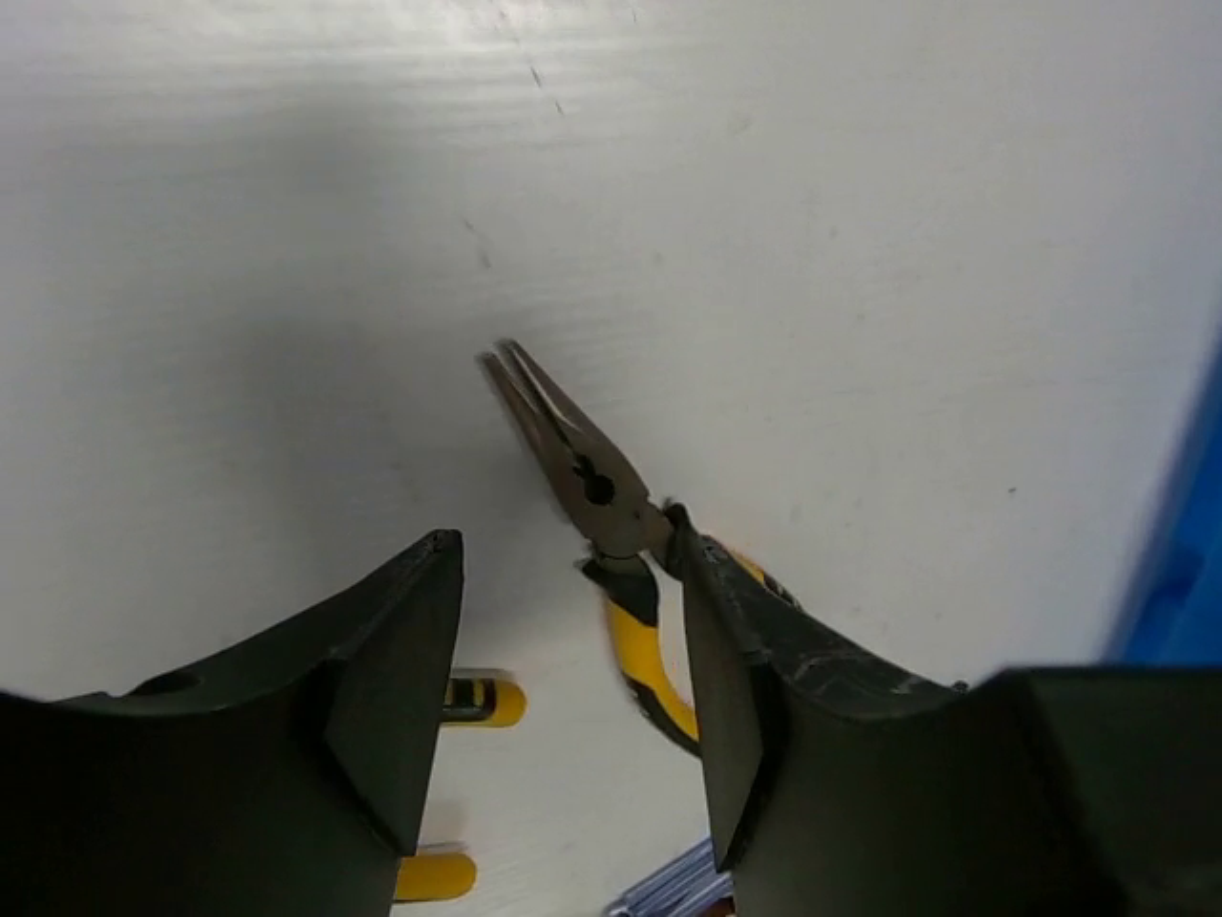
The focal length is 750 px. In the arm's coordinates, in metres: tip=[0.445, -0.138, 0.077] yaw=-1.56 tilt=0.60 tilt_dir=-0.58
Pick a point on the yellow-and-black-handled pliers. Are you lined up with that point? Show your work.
Yellow-and-black-handled pliers: at (596, 482)
Going straight down, the gripper lands at: (503, 454)
Error right in the image ≈ 0.024 m
Error up in the image ≈ -0.008 m
Image right, in the arm's axes = (cos(yaw), sin(yaw)) = (cos(-1.56), sin(-1.56)) = (0.011, -1.000)
Image up, in the arm's axes = (-sin(yaw), cos(yaw)) = (1.000, 0.011)
Move = error right × image right + error up × image up = 0.024 × (0.011, -1.000) + (-0.008) × (1.000, 0.011) = (-0.008, -0.024) m
Target = tip + move = (0.445, -0.138) + (-0.008, -0.024) = (0.437, -0.162) m
Distance to move = √((-0.008)² + (-0.024)²) = 0.025 m
Lined up (within 0.02 m)? 0.025 ≥ 0.02, so no
